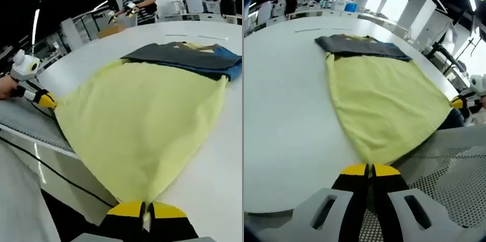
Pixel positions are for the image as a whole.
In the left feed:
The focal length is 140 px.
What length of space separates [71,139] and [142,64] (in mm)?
241

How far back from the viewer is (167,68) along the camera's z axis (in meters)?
0.277

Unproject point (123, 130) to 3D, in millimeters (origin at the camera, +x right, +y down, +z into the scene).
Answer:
(4, 12, 192)

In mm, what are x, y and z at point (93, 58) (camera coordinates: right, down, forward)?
(-136, -294, 624)

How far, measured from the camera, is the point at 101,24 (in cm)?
453.2

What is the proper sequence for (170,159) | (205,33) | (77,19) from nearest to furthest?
(170,159) < (205,33) < (77,19)

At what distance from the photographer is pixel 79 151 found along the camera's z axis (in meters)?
0.198

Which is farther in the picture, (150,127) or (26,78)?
(26,78)

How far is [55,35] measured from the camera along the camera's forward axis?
14.546 feet

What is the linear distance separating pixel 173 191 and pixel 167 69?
23.9 cm

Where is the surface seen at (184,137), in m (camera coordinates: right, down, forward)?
(0.067, 0.017, 0.141)

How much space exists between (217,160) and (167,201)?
0.063 m

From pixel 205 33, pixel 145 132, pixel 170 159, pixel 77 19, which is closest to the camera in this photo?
pixel 170 159

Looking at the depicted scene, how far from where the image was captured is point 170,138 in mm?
150

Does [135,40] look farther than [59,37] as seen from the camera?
No

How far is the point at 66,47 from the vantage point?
4.847m

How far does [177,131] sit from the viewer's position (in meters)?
0.153

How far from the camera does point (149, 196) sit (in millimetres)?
111

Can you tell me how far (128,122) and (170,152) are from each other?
0.262 ft

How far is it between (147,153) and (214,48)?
13.59 inches

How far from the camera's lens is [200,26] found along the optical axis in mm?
598

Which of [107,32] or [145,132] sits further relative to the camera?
[107,32]

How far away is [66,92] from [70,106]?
0.119 m
